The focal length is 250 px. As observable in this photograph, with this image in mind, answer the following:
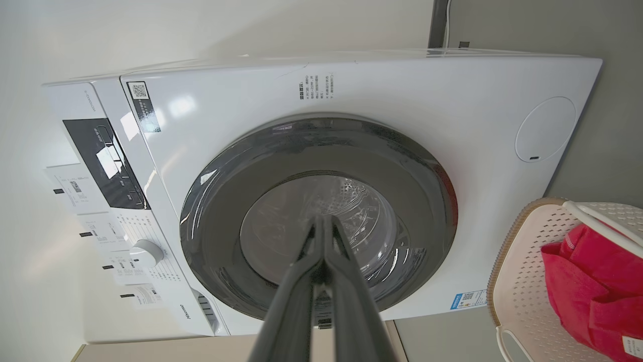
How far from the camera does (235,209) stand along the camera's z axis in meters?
0.368

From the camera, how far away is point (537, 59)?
297 millimetres

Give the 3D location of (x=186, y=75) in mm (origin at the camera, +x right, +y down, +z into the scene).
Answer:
(-166, -131, 292)

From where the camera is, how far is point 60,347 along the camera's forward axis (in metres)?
1.194

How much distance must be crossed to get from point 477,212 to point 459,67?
24.0 centimetres

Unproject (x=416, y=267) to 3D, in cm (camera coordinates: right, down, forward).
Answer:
(17.1, 15.6, 44.6)

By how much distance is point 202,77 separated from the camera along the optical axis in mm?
295

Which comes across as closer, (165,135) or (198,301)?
(165,135)

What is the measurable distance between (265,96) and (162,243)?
1.034 ft

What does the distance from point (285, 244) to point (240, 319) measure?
216 millimetres

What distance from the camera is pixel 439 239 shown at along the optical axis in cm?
39.5

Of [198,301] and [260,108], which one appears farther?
[198,301]

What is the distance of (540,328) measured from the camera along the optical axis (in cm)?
41.6

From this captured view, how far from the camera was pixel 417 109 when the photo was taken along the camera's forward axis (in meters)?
0.320

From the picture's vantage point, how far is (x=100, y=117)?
0.311 metres

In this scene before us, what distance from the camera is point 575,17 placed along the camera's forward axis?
333mm

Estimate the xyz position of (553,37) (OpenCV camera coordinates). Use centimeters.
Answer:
(36.1, -22.7, 36.2)

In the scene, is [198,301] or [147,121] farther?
[198,301]

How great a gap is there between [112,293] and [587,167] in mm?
1503

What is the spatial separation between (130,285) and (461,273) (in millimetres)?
1160

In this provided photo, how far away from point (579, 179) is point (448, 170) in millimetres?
192
